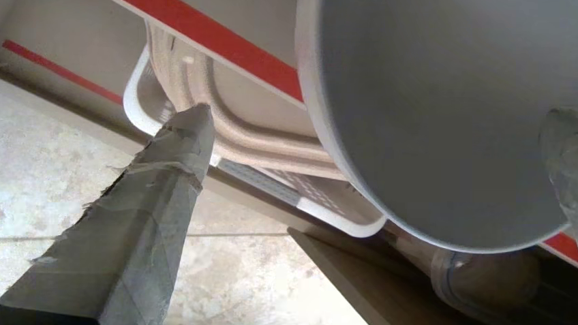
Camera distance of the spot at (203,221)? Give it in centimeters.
66.2 centimeters
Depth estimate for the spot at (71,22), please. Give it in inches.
19.9 inches
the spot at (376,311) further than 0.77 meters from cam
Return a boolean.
false
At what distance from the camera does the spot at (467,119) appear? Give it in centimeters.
14.5 centimeters
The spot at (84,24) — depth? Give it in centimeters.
50.9 centimeters
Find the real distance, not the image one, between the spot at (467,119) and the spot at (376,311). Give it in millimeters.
267 millimeters
